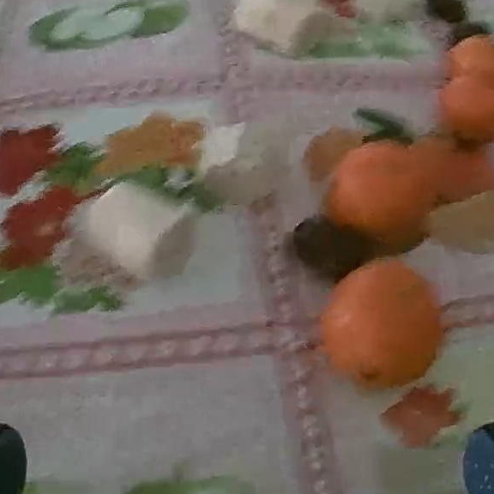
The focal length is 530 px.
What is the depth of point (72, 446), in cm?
14.1
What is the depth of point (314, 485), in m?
0.139
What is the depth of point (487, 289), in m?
0.177
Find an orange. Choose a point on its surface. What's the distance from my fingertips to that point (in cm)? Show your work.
Where the fingertips would meet: at (243, 411), depth ≈ 13.1 cm
Orange: at (382, 319), depth ≈ 13.6 cm
Forward = object depth - fingertip depth = 13.6 - 13.1 = 0.5 cm
Right of the fingertips ≈ 3.7 cm
Down from the fingertips ≈ -2.3 cm
Straight-line distance = √(forward² + right² + down²) = √(0.5² + 3.7² + (-2.3)²) = 4.4 cm
